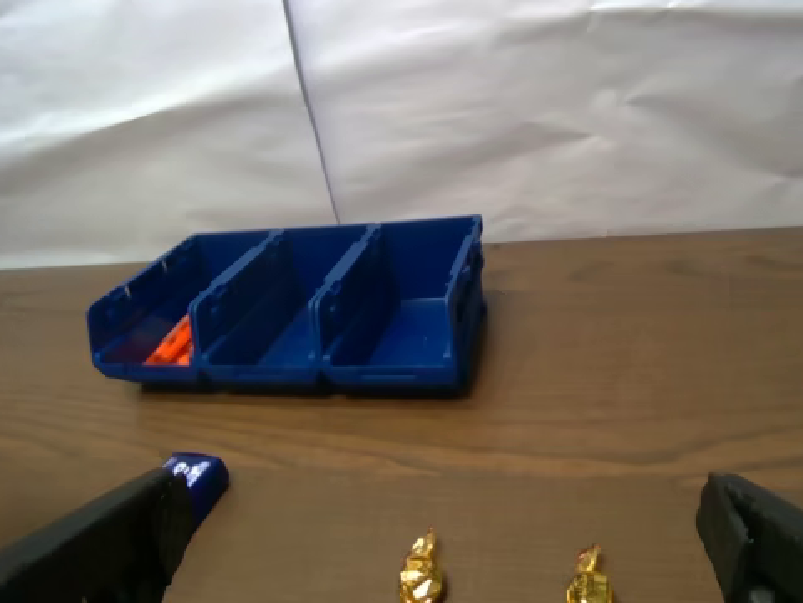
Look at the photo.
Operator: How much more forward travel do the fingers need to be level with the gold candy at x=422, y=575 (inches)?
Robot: Still 3.9 inches.
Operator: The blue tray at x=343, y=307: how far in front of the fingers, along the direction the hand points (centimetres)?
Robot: Around 29.0 centimetres forward.
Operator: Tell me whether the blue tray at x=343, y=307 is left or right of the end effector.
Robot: Confirmed: left.
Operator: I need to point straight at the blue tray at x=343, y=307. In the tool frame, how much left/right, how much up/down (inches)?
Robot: To line the gripper up with the blue tray at x=343, y=307 in its own frame, it should move 3.4 inches left and 4.8 inches down.
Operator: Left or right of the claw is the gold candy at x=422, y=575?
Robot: Going by the photo, left.
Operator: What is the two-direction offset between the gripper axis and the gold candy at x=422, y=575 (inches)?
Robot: Move the gripper 0.6 inches left and 6.6 inches down.
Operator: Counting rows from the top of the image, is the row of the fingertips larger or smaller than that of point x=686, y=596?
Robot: The row number is smaller for the fingertips.
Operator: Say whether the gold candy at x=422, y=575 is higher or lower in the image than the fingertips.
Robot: The gold candy at x=422, y=575 is lower in the image.
